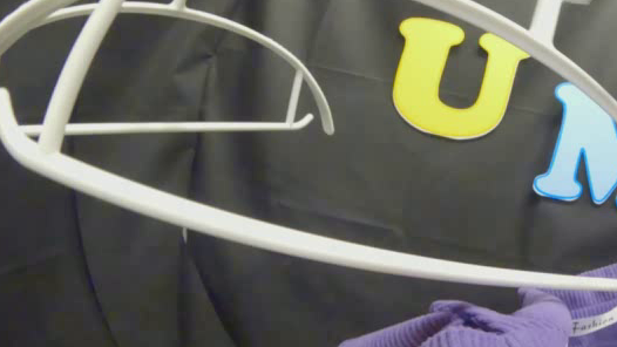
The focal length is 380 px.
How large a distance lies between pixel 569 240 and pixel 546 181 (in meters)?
0.18

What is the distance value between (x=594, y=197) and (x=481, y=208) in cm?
28.4

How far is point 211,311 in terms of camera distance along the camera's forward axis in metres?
1.16

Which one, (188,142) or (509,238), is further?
(188,142)

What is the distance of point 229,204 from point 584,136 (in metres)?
0.96

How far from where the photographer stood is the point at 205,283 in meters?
1.14

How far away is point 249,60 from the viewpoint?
40.17 inches

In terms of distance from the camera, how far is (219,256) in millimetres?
1088

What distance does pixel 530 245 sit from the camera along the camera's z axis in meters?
0.76

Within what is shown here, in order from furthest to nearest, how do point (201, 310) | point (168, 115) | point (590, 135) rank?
point (201, 310)
point (168, 115)
point (590, 135)

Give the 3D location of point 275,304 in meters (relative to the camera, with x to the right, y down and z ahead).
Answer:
(-0.125, 0.422, 1.041)

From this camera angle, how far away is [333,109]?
955 millimetres

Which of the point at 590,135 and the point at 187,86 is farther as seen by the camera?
the point at 187,86

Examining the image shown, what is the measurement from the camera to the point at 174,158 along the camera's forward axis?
102.6 centimetres

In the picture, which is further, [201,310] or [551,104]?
[201,310]

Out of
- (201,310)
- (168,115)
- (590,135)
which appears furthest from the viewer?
(201,310)

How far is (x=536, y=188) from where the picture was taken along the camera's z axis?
75.2 cm

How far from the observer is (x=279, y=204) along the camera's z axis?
1.01 m

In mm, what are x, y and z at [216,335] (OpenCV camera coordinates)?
(-376, 618, 1178)

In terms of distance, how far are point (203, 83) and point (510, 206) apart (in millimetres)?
914

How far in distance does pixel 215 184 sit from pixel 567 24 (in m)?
1.09

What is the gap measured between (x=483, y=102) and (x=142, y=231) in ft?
3.28

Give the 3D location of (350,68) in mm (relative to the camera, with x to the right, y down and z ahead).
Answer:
(97, -308, 942)
